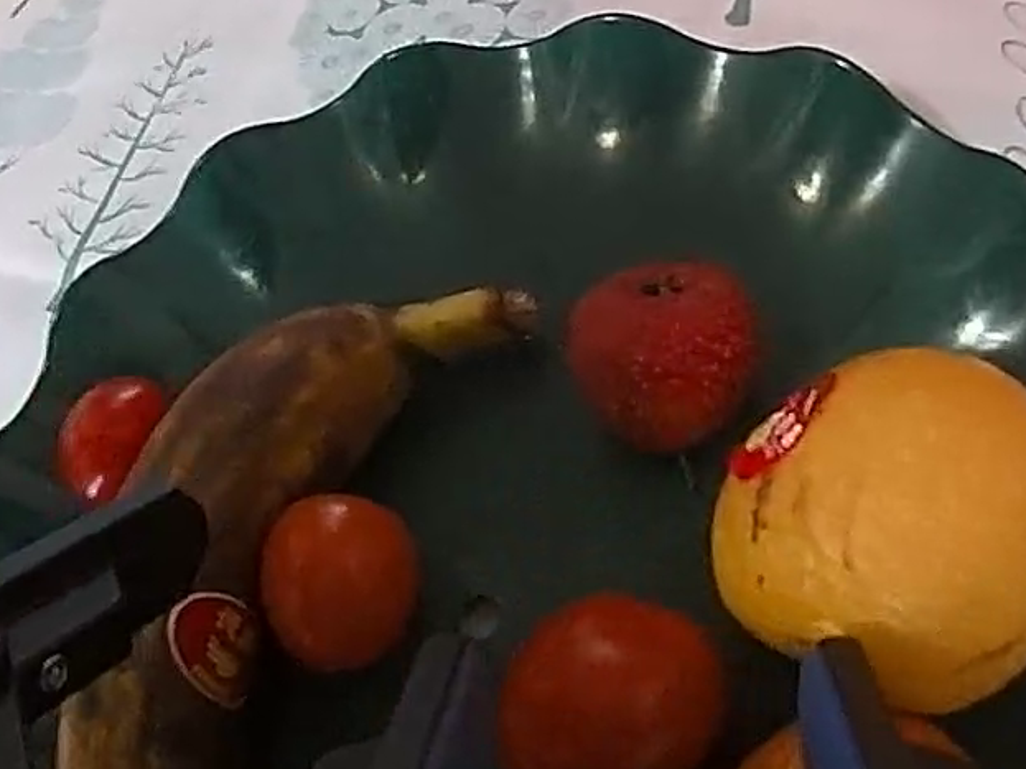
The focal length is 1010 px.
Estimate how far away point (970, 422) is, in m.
0.13
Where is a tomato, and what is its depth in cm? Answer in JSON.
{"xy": [109, 428], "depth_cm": 18.4}
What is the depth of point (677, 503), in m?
0.18
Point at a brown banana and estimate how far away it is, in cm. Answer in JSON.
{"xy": [272, 424], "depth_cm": 17.2}
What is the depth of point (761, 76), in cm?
19.3
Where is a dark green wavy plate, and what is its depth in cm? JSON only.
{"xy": [570, 111], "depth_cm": 20.4}
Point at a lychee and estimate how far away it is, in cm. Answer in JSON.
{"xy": [659, 330], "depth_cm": 16.5}
